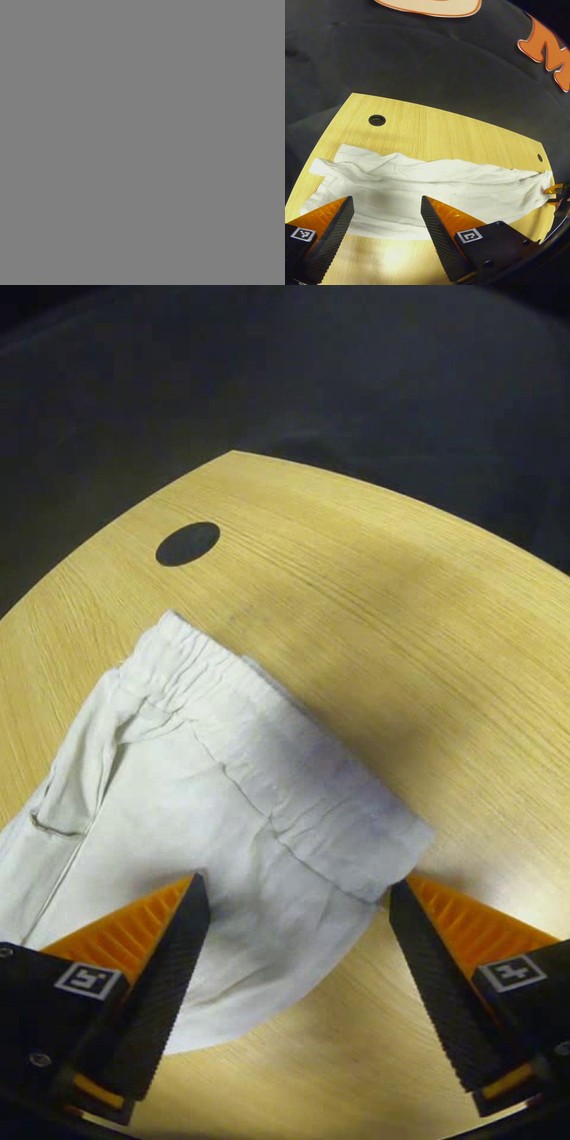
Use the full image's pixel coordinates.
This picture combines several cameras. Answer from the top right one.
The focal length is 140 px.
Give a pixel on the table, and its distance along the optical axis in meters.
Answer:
(441, 133), 0.496 meters

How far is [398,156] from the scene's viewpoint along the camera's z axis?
0.352 meters

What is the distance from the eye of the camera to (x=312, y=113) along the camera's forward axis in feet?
1.327

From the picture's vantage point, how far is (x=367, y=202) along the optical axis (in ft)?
0.842

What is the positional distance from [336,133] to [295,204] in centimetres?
26.4

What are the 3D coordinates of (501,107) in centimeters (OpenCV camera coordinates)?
(32.6, -16.1, 53.5)

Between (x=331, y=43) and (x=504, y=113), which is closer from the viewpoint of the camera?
(x=331, y=43)

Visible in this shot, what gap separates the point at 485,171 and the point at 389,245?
1.193ft

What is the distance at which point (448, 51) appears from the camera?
33.3 centimetres

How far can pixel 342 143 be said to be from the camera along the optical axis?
13.43 inches

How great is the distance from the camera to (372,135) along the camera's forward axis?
15.46 inches

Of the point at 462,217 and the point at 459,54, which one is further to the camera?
the point at 459,54

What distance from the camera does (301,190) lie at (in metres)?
0.213

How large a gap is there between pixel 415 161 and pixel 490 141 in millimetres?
375

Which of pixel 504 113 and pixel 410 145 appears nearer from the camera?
pixel 410 145

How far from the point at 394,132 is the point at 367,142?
0.094 meters

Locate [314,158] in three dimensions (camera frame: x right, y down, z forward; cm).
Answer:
(-29.0, 5.0, 28.1)

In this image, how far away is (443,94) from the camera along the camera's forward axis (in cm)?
50.4
